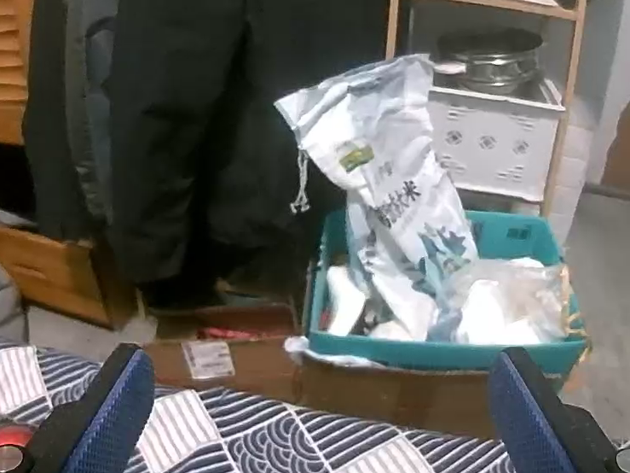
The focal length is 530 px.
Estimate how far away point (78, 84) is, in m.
0.639
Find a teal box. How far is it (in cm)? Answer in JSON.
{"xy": [504, 233], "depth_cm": 79.3}
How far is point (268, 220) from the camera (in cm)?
73.9
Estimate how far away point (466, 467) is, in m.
0.419
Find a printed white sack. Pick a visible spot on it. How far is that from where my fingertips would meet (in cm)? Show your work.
Where the fingertips would meet: at (327, 363), depth ≈ 12.9 cm
Printed white sack: at (361, 125), depth ≈ 62.3 cm
Forward = object depth − fingertip depth = 62.3 − 12.9 = 49.4 cm
Right of the fingertips ≈ 4.5 cm
Down from the fingertips ≈ -14.6 cm
Distance = √(forward² + right² + down²) = √(49.4² + 4.5² + (-14.6)²) = 51.7 cm
